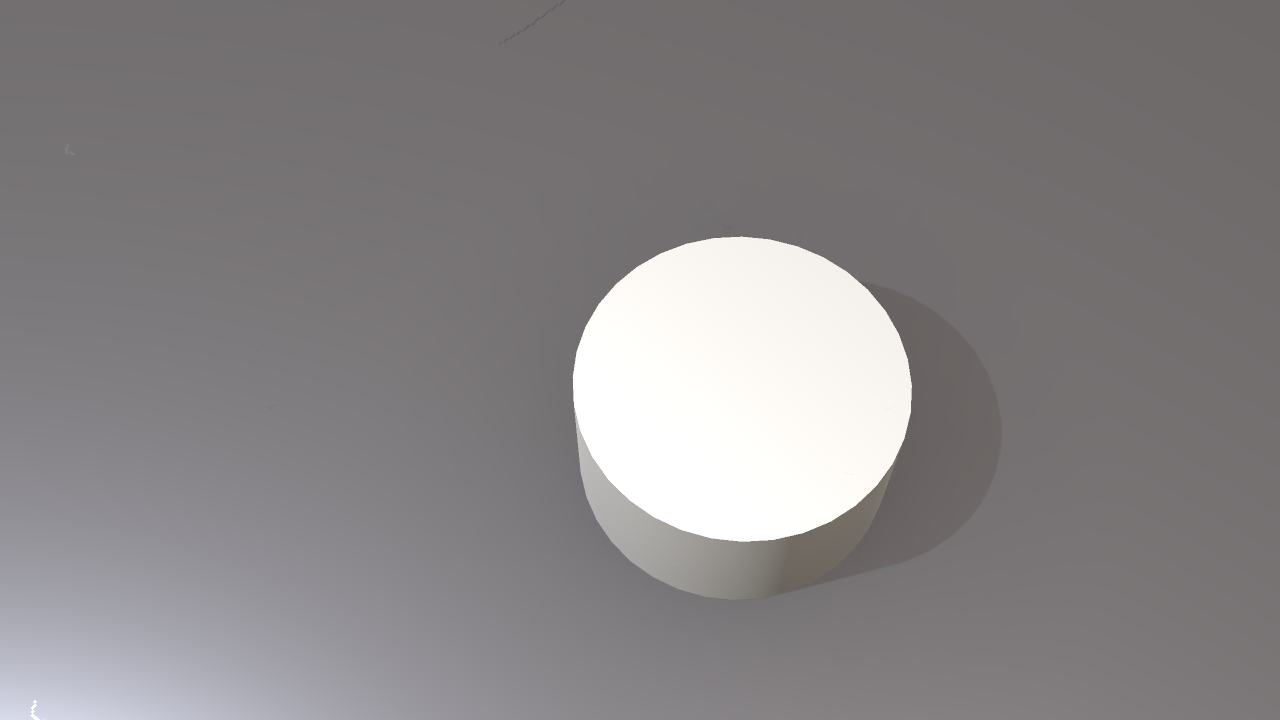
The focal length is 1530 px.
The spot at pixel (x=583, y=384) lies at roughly 237 millimeters from the camera.
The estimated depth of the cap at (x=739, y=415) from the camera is 235 millimeters.
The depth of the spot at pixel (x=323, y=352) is 271 millimeters.
